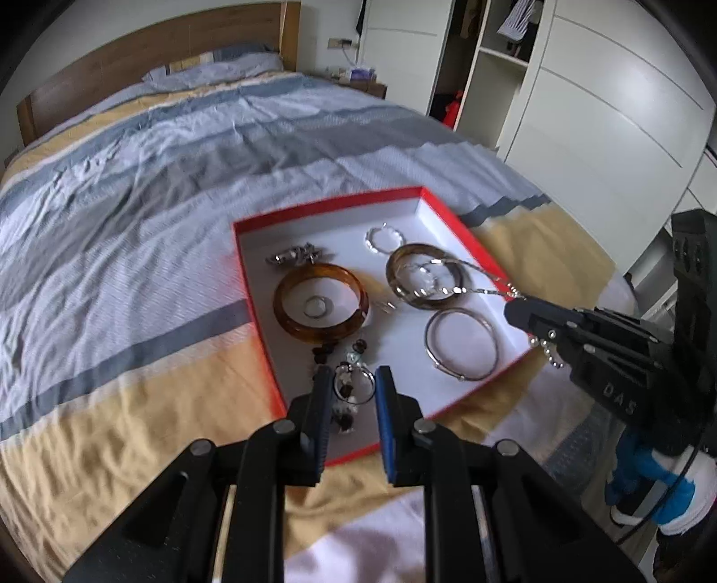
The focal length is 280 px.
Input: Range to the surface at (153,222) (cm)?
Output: approx. 25.9 centimeters
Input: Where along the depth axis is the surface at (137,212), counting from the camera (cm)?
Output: approx. 26.8 centimeters
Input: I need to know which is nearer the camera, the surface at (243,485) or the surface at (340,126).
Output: the surface at (243,485)
